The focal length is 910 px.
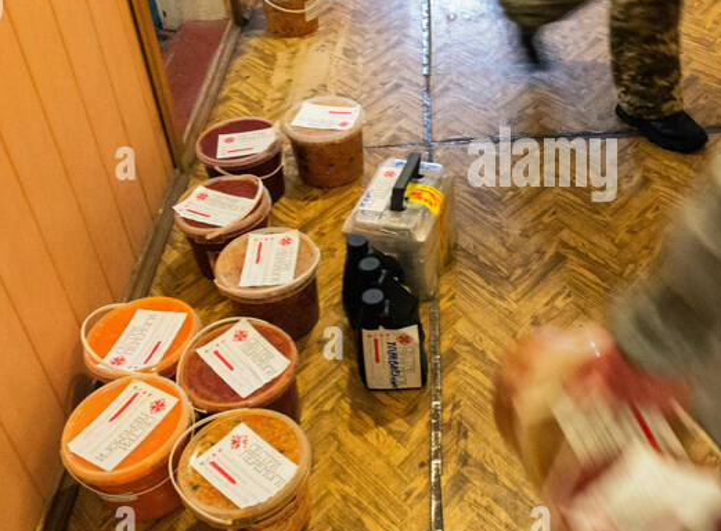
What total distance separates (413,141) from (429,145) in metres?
0.06

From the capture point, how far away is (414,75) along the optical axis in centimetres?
312

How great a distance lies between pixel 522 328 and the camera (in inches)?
86.5

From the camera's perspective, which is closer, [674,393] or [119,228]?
[674,393]

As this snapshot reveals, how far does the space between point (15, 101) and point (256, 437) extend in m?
0.79

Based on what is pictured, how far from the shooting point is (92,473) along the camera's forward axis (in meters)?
1.83

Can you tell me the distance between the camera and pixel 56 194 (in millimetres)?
2045

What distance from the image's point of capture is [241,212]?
7.70 ft

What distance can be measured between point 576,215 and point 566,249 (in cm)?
15

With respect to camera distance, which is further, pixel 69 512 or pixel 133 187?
pixel 133 187

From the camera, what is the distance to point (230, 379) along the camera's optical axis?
6.38 ft

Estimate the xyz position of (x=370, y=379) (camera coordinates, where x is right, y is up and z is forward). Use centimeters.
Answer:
(3, -25, 208)

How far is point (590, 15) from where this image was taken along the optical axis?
3275mm

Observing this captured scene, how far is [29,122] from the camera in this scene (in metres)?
1.94

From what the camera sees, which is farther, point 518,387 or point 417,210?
point 417,210

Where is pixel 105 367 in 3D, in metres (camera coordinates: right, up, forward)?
(-0.50, -0.20, 2.02)

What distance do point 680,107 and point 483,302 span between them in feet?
3.17

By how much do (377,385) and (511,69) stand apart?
143 cm

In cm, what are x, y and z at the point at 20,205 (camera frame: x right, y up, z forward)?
(-63, 12, 189)

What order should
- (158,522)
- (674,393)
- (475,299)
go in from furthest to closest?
(475,299), (158,522), (674,393)

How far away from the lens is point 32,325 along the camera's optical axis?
1.94 m

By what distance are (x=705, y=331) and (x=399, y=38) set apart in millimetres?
2667

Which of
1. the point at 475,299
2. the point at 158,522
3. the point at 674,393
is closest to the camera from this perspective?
the point at 674,393
